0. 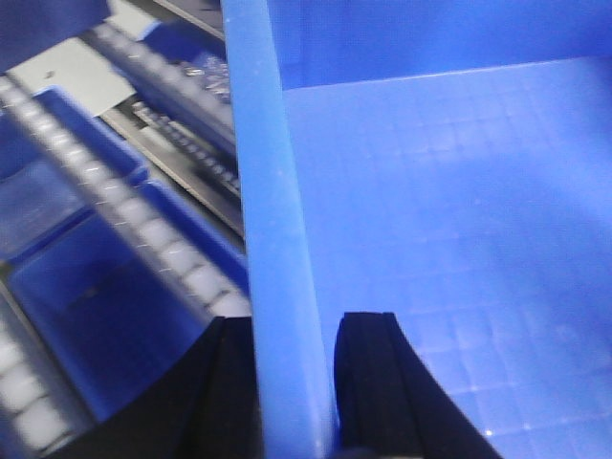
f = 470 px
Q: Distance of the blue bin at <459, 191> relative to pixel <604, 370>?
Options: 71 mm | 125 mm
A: 125 mm
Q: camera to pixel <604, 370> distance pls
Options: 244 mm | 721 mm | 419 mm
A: 244 mm
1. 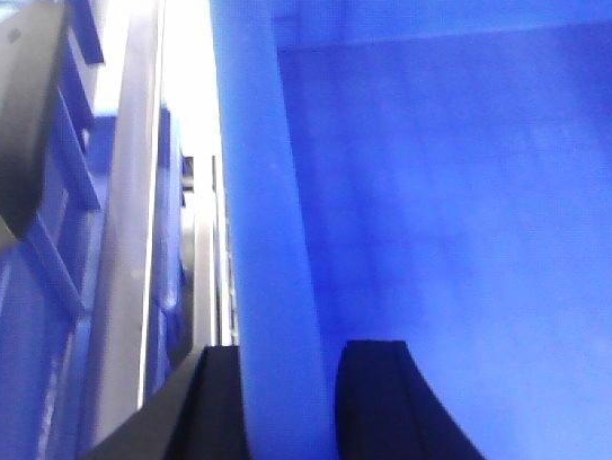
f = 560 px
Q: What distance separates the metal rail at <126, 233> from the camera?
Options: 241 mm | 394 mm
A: 394 mm
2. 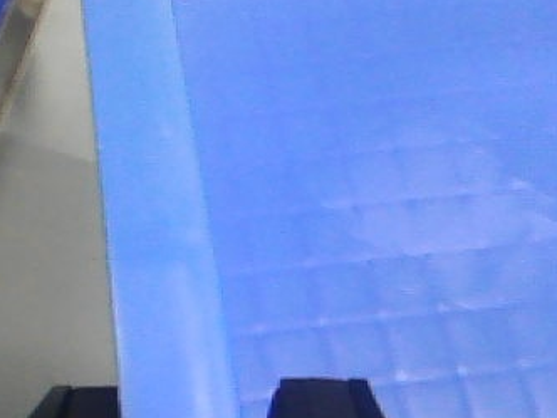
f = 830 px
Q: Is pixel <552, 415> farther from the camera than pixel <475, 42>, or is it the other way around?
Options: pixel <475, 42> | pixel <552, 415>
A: pixel <475, 42>
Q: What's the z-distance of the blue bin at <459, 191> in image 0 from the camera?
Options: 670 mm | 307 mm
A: 307 mm
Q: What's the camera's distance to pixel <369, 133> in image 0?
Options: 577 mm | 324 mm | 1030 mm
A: 324 mm
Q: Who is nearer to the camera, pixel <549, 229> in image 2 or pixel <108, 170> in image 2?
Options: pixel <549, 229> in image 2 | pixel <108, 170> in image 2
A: pixel <108, 170> in image 2
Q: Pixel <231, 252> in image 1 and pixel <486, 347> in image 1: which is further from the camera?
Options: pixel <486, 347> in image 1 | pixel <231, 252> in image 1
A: pixel <486, 347> in image 1
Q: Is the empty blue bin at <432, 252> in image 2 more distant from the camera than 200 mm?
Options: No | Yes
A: Yes
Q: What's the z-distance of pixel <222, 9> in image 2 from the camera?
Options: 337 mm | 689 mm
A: 337 mm
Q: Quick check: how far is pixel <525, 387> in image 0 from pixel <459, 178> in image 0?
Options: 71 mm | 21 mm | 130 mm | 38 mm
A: 130 mm
